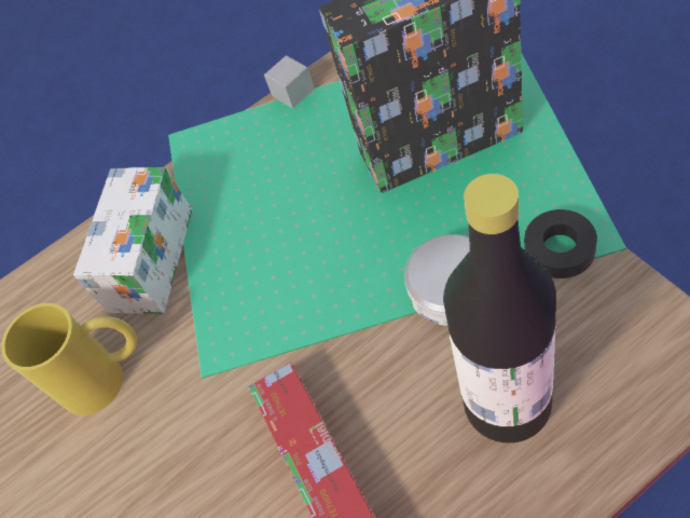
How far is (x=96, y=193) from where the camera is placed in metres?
2.16

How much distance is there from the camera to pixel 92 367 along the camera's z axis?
0.73 metres

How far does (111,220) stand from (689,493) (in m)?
1.18

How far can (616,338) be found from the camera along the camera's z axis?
2.311 ft

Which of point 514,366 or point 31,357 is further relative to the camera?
point 31,357

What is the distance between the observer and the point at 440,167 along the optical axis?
84.1 centimetres

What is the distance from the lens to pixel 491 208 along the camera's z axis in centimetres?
44.1

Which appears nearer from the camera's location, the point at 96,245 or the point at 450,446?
the point at 450,446

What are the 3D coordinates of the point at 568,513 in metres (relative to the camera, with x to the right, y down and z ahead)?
(0.179, 0.203, 0.634)

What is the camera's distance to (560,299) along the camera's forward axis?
0.74 m

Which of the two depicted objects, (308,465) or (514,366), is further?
(308,465)

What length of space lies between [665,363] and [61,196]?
1849 millimetres

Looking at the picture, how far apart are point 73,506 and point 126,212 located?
283 millimetres

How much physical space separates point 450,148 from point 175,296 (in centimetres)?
32.5

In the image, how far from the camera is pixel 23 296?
86.7 centimetres

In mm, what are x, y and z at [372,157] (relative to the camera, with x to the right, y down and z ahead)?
(27, -101, 789)

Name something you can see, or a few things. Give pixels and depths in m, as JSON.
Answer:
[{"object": "mug", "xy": [76, 364], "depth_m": 0.709}, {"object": "bottle", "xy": [501, 319], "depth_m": 0.508}, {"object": "box", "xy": [135, 241], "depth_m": 0.771}]

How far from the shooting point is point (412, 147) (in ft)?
2.62
